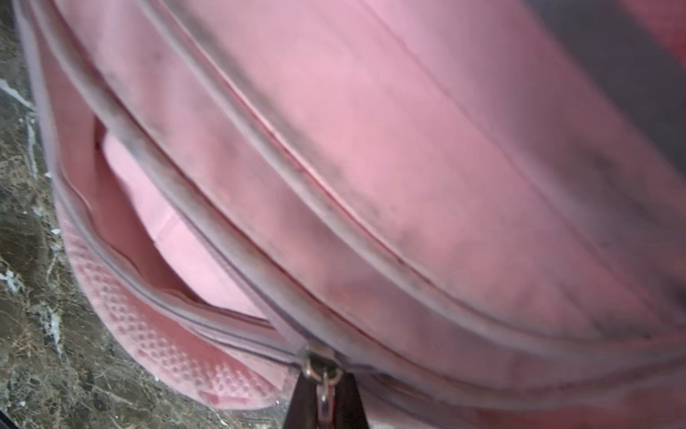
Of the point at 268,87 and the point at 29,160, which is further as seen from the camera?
the point at 29,160

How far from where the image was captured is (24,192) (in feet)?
0.570

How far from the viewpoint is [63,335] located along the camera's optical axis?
17.7 cm

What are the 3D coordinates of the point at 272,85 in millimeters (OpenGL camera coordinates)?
(-16, 26, -61)

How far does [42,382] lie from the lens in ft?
0.592

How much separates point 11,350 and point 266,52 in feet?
0.920

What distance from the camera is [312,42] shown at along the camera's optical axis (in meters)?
0.062

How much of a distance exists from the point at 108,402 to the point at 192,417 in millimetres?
63

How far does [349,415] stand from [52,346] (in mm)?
235

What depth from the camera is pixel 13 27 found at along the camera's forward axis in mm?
168

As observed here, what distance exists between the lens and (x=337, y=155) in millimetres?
62

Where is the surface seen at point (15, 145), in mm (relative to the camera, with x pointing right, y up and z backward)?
(-219, 44, -172)

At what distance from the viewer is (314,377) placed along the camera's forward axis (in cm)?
8.3

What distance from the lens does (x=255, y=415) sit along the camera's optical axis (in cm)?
16.8

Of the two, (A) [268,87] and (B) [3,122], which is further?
(B) [3,122]

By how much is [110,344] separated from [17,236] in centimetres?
9.6

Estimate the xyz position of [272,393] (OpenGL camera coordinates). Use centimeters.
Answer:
(-3.0, -7.0, -11.4)

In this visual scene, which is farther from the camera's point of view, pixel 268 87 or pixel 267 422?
pixel 267 422

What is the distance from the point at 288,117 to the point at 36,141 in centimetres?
22.1

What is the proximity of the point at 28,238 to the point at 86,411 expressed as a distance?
0.119 m

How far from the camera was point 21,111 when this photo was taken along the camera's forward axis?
0.171 m
